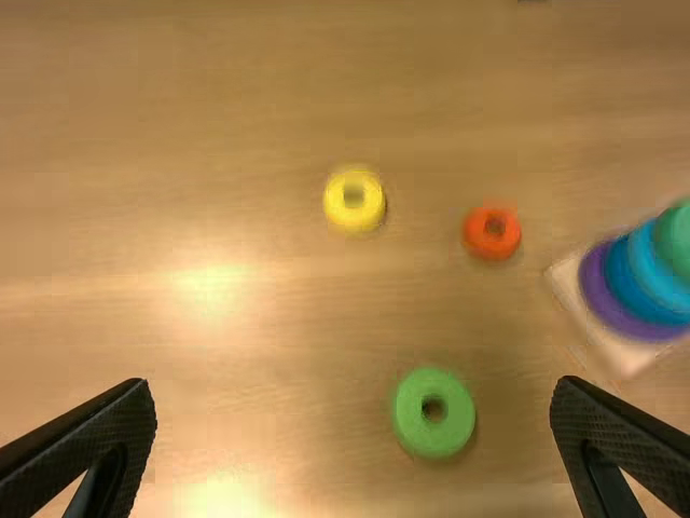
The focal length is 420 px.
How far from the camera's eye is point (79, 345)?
0.285m

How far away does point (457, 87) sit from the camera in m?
0.394

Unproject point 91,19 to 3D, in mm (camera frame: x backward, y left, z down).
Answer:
(-416, 257, -236)

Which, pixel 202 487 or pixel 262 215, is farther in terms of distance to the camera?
pixel 262 215

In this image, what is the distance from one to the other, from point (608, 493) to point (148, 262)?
312 mm

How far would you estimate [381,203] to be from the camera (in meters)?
0.316

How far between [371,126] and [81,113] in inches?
10.06

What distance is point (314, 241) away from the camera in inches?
12.72

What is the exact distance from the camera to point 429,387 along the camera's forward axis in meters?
0.262

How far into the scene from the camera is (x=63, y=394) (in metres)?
0.272

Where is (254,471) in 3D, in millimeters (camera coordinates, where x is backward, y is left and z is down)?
(-257, 57, 131)

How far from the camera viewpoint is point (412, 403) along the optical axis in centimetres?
25.8

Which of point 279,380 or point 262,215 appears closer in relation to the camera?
point 279,380

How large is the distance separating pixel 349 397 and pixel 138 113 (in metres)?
0.301

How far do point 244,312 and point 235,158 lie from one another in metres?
0.135

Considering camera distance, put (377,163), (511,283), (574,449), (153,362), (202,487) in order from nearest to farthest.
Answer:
(574,449) → (202,487) → (153,362) → (511,283) → (377,163)

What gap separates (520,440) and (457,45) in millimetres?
361

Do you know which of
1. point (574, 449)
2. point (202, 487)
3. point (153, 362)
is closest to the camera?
point (574, 449)

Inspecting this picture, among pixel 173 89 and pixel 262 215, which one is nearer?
pixel 262 215

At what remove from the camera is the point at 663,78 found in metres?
0.408

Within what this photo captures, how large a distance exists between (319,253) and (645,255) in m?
0.208

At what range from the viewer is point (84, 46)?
40.1cm

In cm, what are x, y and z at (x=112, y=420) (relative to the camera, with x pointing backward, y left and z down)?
(-6.9, 3.9, 2.7)
